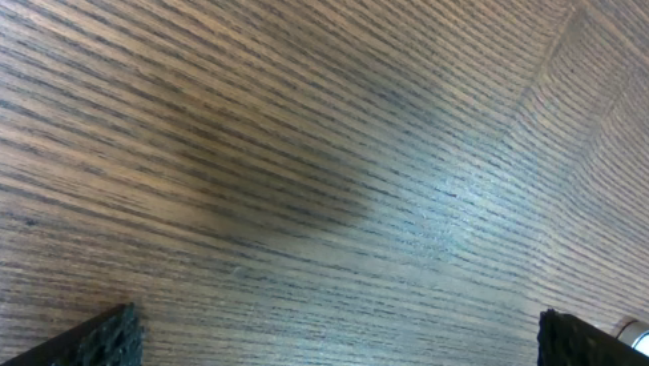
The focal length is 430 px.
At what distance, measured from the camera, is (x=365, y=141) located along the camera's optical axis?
10.9cm

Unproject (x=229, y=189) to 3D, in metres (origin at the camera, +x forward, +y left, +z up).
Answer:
(0.100, 0.022, -0.002)

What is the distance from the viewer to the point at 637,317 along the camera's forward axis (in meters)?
0.193

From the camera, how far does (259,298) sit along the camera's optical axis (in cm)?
11.3

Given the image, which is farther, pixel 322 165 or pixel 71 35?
pixel 322 165

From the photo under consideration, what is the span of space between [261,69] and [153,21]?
0.023m

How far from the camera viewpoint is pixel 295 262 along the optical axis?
113 millimetres

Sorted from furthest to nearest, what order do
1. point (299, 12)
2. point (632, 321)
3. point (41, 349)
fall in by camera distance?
1. point (632, 321)
2. point (299, 12)
3. point (41, 349)

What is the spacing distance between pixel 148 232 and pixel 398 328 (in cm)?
8.1

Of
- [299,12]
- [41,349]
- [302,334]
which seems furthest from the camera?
[302,334]

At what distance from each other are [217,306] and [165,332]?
0.013 metres

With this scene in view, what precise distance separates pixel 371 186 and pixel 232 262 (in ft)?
0.132

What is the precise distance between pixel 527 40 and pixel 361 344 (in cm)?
10.2

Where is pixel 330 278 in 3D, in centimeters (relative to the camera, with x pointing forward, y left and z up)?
(11.9, -0.2, -2.6)

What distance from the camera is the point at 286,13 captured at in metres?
0.093

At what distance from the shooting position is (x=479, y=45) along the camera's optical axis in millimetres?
113

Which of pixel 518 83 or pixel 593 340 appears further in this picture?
pixel 518 83

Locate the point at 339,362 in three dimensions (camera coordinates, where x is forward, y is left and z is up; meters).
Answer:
(0.130, -0.005, -0.054)

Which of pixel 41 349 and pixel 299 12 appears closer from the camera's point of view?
pixel 41 349

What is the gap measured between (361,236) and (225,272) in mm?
37

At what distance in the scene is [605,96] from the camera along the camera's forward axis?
0.138 meters

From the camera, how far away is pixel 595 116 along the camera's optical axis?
139 millimetres

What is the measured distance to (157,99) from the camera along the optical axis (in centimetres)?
8.9
